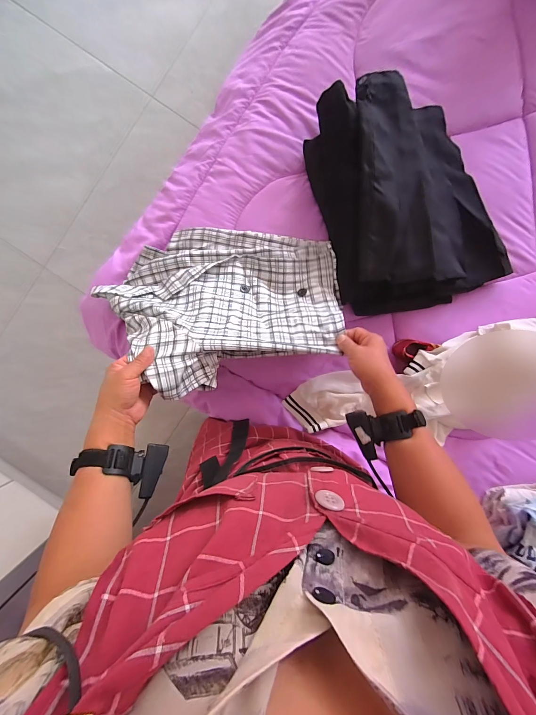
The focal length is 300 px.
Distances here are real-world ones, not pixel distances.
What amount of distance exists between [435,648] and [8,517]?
135.0 cm

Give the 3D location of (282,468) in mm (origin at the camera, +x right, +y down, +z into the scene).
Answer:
(18, 140, 374)

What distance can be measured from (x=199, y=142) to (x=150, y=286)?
355mm

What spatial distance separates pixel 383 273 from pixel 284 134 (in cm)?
35.5

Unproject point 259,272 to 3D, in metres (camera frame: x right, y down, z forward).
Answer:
(-0.017, -0.172, 0.596)

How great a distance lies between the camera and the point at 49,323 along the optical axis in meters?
1.161

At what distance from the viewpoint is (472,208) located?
22.59 inches

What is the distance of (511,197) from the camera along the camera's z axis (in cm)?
62.9

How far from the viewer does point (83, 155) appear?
3.699 ft

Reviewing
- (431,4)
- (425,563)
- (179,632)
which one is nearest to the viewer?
(179,632)

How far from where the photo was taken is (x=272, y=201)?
0.607 m

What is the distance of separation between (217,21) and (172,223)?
1.139 meters

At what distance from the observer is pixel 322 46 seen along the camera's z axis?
609mm

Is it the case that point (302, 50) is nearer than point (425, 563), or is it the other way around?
point (425, 563)

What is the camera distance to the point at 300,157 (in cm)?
60.3

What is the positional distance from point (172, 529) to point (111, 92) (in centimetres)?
153.3

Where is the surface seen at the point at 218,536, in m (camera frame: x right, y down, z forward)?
(-0.033, 0.121, 0.199)

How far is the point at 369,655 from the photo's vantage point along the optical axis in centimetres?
13.6

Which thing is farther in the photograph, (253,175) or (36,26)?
(36,26)

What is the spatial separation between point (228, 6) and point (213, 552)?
5.787ft

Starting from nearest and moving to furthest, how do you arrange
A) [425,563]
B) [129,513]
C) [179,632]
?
1. [179,632]
2. [425,563]
3. [129,513]

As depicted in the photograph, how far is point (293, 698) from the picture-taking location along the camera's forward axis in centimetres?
13.5

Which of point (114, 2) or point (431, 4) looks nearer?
point (431, 4)
